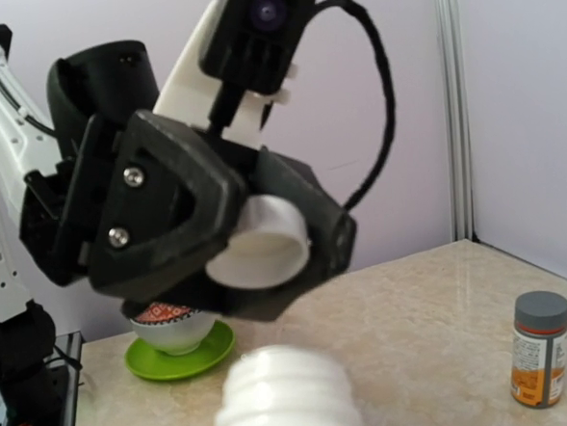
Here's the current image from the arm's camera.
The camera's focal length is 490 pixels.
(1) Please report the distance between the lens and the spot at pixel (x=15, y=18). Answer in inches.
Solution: roughly 24.8 in
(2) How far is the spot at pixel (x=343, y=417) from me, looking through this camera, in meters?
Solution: roughly 0.084 m
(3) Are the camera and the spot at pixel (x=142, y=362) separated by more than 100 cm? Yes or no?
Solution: no
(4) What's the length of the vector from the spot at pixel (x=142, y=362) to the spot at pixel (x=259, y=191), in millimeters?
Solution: roughly 514 mm
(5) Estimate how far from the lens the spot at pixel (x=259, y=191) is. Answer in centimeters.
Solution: roughly 19.0 cm
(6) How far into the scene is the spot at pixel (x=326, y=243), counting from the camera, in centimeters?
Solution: roughly 13.7 cm
